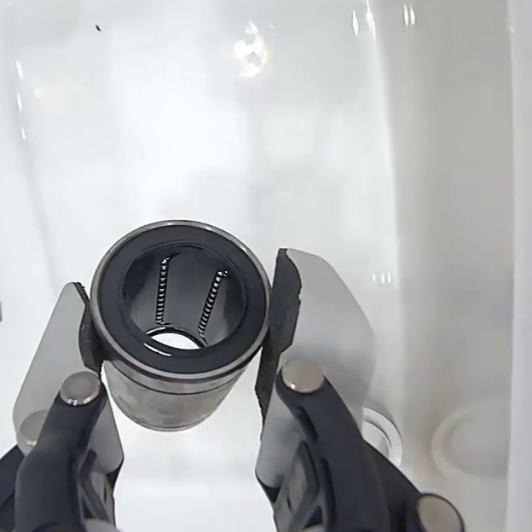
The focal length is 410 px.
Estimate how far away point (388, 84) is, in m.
0.168
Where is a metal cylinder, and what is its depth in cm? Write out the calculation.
Location: (176, 368)
Endpoints: (101, 341), (268, 303)
Size in pixels = sqrt((268 - 101)^2 + (341 - 303)^2) = 171 px
Real size: about 4.6 cm
Distance = focal length * real size / size in pixels = 410 * 4.6 / 171 = 11.0 cm
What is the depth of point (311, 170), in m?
0.184
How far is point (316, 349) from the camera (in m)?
0.095
